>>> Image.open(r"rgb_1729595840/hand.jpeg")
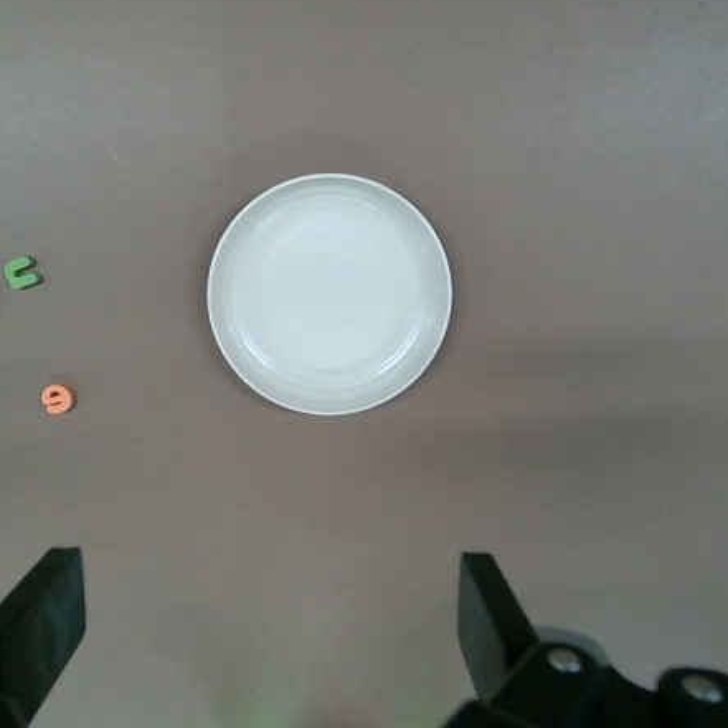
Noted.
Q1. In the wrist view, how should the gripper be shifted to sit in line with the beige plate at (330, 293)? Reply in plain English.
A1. 0.024 m right and 0.051 m up to line up with the beige plate at (330, 293).

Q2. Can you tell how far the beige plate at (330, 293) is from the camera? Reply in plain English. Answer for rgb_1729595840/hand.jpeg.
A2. Roughly 0.538 m from the viewpoint.

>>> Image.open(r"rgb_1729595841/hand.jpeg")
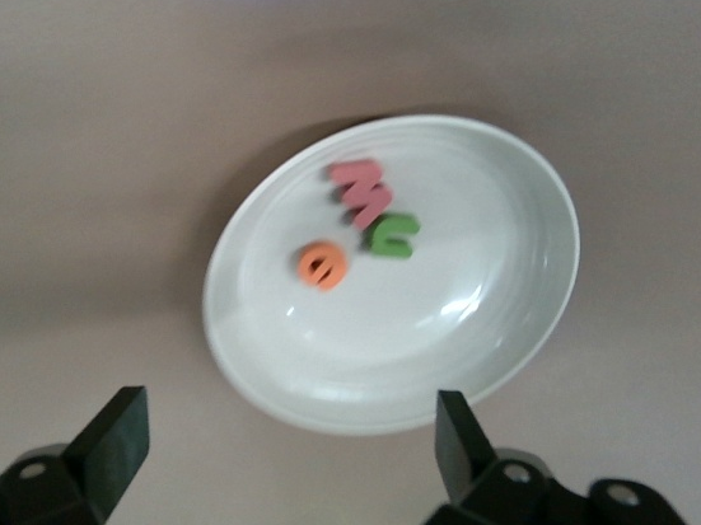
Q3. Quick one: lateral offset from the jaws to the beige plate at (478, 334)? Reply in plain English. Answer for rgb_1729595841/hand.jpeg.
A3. Roughly 0.104 m right for the beige plate at (478, 334).

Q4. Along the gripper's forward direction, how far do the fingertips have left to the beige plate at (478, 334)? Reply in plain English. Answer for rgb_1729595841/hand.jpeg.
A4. About 0.134 m, forward only.

